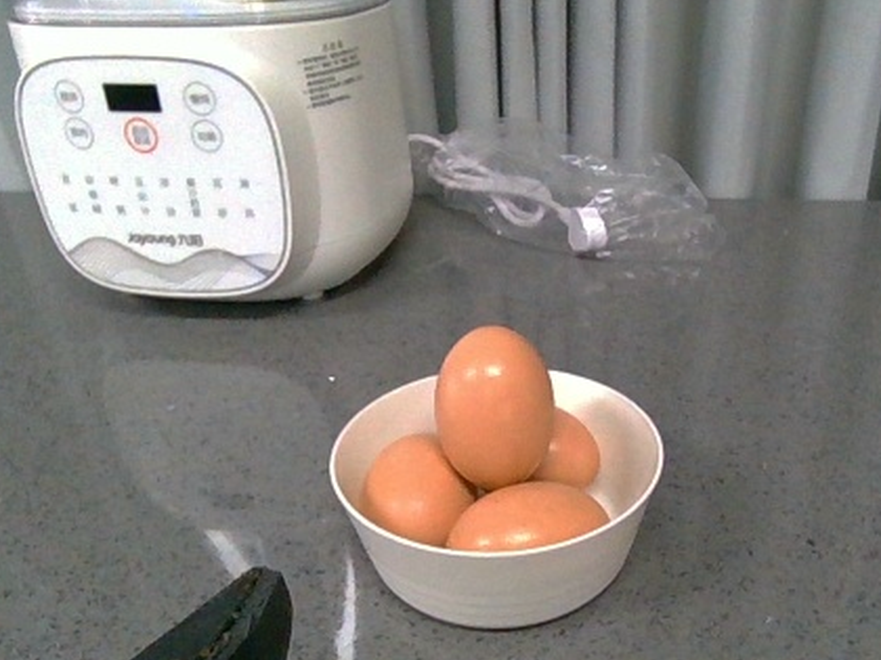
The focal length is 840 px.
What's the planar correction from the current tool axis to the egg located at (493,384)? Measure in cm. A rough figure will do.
3 cm left; 7 cm down
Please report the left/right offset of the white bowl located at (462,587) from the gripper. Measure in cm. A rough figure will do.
4 cm left
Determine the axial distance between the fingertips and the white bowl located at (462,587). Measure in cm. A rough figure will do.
13 cm
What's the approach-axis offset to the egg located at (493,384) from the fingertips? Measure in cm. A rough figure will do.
18 cm
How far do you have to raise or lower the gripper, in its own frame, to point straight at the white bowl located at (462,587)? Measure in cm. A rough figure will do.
12 cm down
